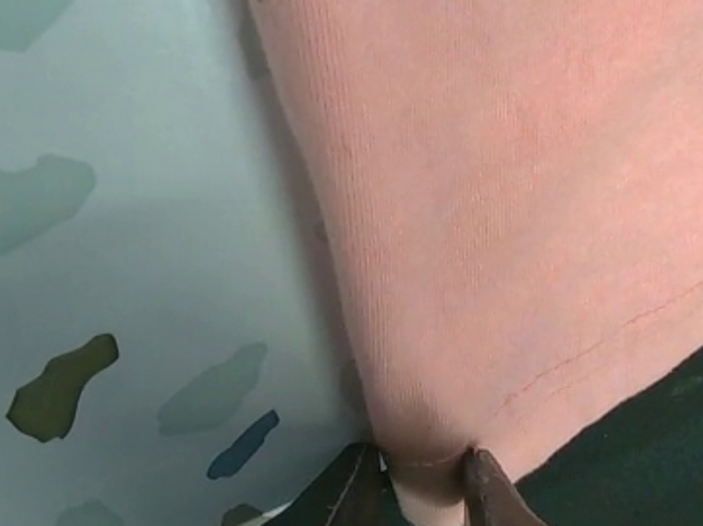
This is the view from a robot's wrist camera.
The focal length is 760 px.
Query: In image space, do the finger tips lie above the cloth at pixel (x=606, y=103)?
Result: No.
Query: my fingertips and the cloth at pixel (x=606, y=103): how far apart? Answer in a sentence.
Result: The cloth sits 3 in from the gripper's fingertips.
